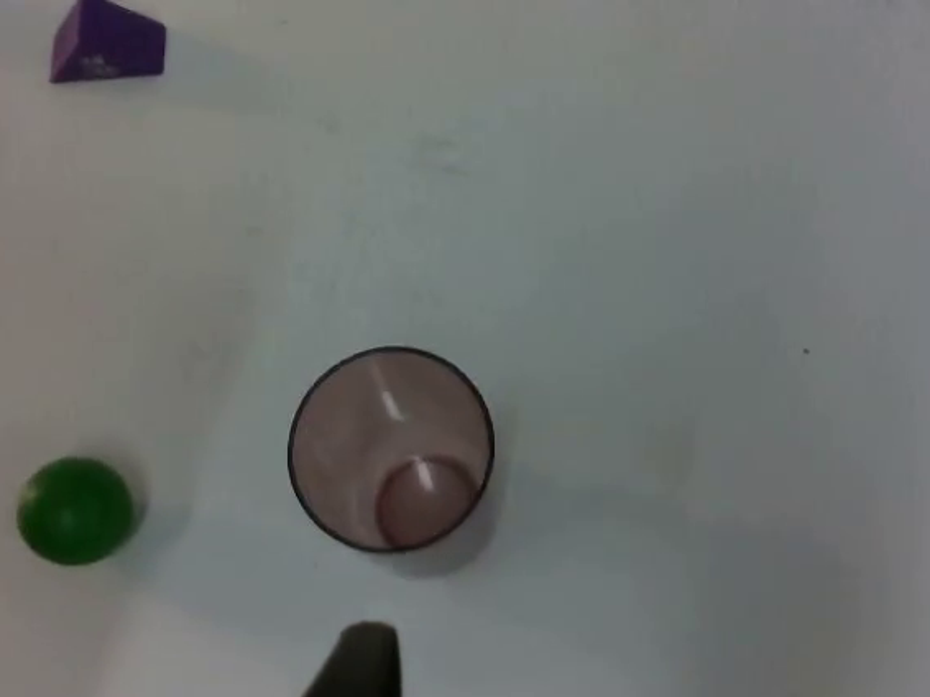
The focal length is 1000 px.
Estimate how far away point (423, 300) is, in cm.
45.1
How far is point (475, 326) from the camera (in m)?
0.444
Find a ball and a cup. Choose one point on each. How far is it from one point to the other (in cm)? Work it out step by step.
Ball: pixel (76, 512), depth ≈ 39.9 cm
Cup: pixel (391, 449), depth ≈ 41.7 cm
Gap in the image plane ≈ 12.6 cm
Depth gap = 41.7 − 39.9 = 1.8 cm
Total distance = √(gap in the image plane² + depth gap²) = √(12.6² + 1.8²) = 12.7 cm
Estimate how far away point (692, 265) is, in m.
0.442
